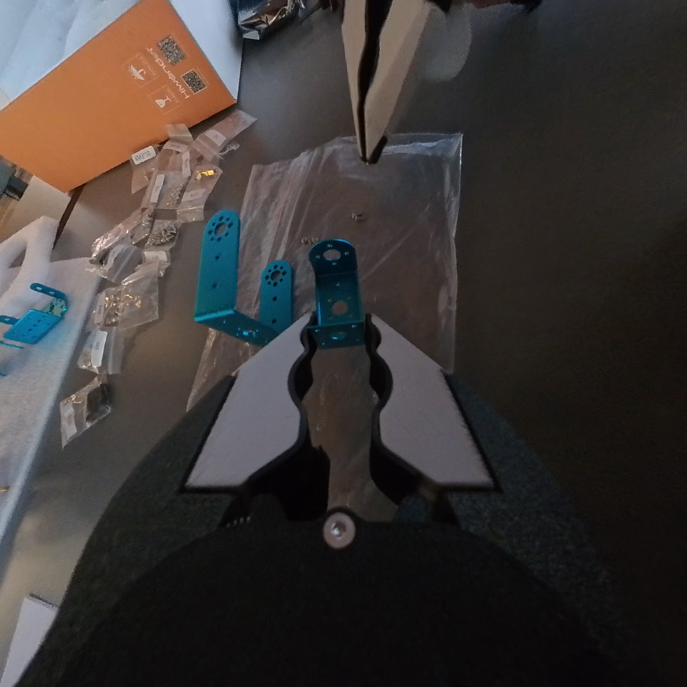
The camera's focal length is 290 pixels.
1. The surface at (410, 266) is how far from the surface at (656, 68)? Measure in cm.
16.7 centimetres
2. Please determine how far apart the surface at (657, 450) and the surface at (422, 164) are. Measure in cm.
19.4 centimetres
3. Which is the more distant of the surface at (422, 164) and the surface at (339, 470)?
the surface at (422, 164)
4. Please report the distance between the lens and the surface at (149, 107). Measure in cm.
29.2 centimetres
